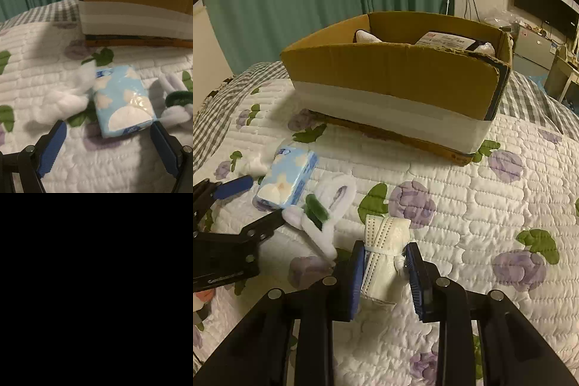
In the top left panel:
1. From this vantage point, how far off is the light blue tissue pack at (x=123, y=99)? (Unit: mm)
115mm from the camera.
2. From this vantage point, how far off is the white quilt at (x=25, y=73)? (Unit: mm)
148mm from the camera.
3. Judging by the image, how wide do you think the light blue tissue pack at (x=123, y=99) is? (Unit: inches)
Roughly 2.1in.
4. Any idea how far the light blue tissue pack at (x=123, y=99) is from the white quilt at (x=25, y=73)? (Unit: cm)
Roughly 13.1cm in a straight line.
